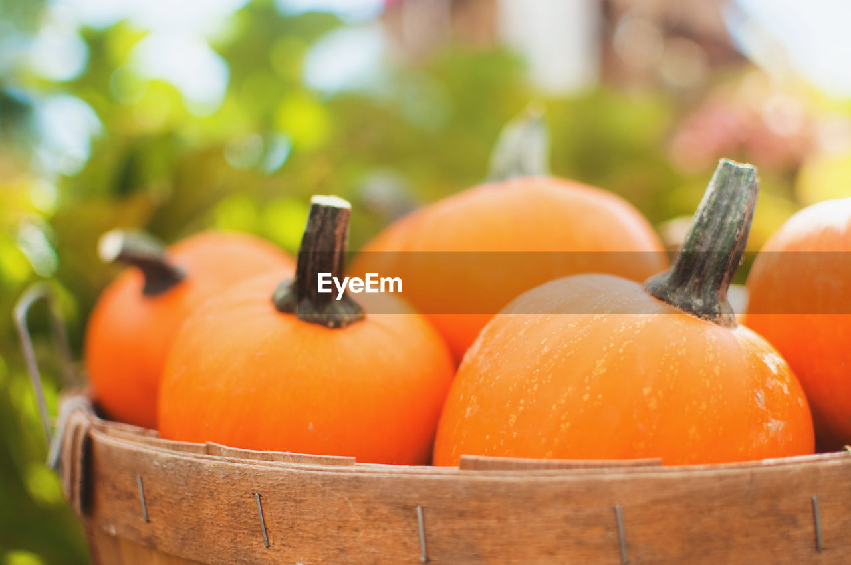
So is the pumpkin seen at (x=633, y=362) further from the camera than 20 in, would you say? No.
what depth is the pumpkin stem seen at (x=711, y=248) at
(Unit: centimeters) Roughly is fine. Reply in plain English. The pumpkin stem seen at (x=711, y=248) has a depth from the camera of 34 cm.
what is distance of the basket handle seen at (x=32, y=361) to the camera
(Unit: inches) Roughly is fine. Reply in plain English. The basket handle seen at (x=32, y=361) has a depth from the camera of 16 in.
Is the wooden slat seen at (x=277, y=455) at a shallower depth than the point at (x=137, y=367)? Yes.
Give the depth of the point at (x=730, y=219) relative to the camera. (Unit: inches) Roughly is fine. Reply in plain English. The camera is separated from the point at (x=730, y=219) by 13 in.
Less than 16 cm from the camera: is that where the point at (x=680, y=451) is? No.
